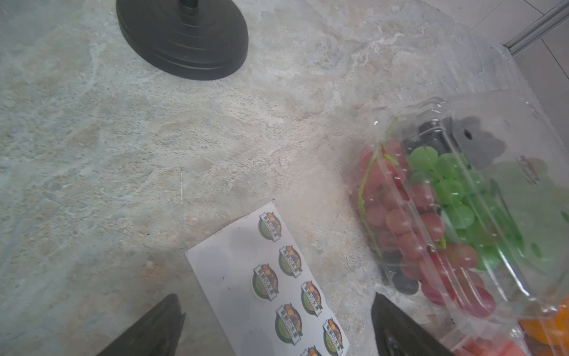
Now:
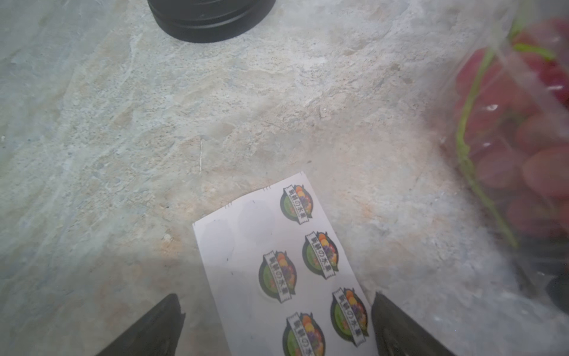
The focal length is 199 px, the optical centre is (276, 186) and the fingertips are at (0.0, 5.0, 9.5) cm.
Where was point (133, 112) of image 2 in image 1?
[99, 131]
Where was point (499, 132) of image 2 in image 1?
[377, 195]
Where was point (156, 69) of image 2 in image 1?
[127, 89]
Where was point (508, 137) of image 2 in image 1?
[380, 199]
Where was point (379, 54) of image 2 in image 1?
[317, 126]
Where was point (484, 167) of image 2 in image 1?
[370, 213]
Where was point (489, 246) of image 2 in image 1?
[370, 258]
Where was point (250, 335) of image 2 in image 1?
[249, 331]
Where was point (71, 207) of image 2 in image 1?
[13, 234]
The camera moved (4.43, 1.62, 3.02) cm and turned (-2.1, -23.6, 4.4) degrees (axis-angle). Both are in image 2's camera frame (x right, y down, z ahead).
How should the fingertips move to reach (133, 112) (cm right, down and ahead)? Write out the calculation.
In image 1: (99, 131)
Lens distortion: small
Corrected for the turn = (99, 131) rotated by (2.1, 23.6, -4.4) degrees = (207, 144)
Shift in x = 207 - 133 = 74 px
Pixels from centre = 207 - 276 = -69 px
Depth = (focal length × move right - pixels from centre × move ahead) / shift = (199 × 4.43 - (-69) × 3.02) / 74 = (881.57 - (-208.38)) / 74 = 1089.95 / 74 = 14.7 cm
Right of the camera ≈ -10.6 cm
Down from the camera ≈ -5.2 cm
Offset = (right, down, depth) - fingertips = (-10.6, -5.2, 14.7) - (0.0, 5.0, 9.5) = (-10.6, -10.2, 5.2) cm
If I closed now, would that point be between the fingertips? no
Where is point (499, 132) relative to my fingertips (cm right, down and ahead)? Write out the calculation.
In image 1: (377, 195)
Lens distortion: small, but non-square pixels can throw off triangulation
Depth by eye ≈ 8.9 cm
Right of the camera = (x - centre x) × depth / focal length = (499 - 276) × 8.9 / 199 = 10.0 cm
Down from the camera = (y - centre y) × depth / focal length = (132 - 186) × 8.9 / 199 = -2.4 cm
Offset = (right, down, depth) - fingertips = (10.0, -2.4, 8.9) - (0.0, 5.0, 9.5) = (10.0, -7.4, -0.6) cm
If I closed now, would that point be between the fingertips? no
